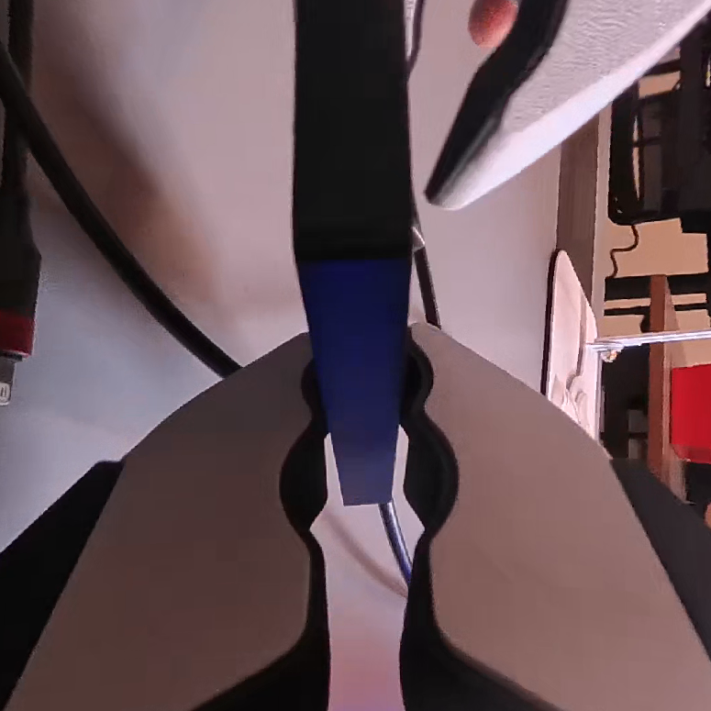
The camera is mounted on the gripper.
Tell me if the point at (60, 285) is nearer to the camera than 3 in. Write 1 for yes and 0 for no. 0
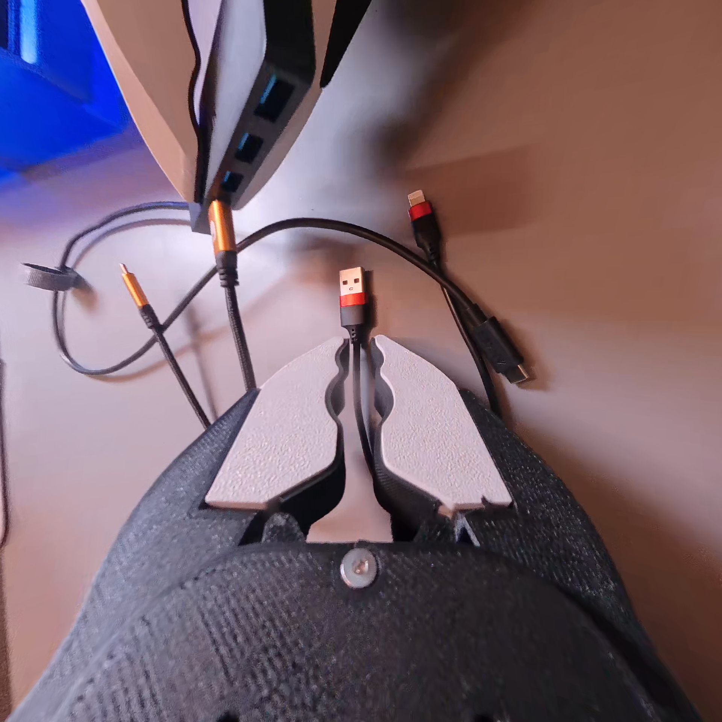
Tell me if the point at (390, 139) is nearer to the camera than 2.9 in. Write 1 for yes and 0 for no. 0
